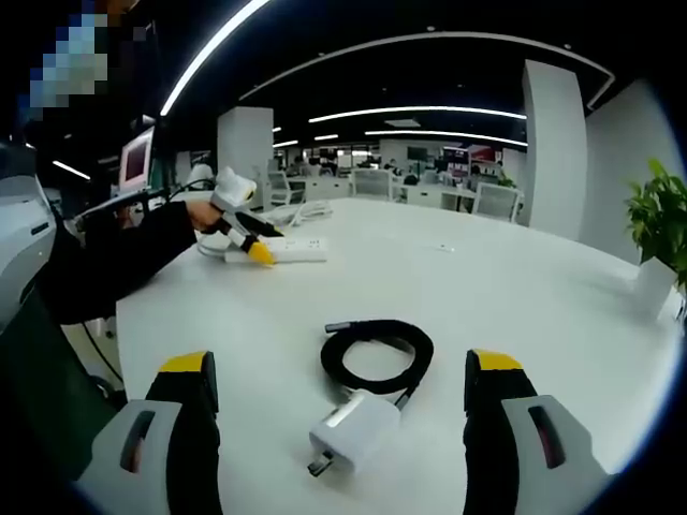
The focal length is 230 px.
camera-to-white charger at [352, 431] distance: 101 millimetres
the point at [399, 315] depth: 274 millimetres
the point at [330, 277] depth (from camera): 380 millimetres
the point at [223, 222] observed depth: 392 millimetres
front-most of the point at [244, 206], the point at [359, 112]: the point at [244, 206]
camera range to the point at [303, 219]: 726 millimetres
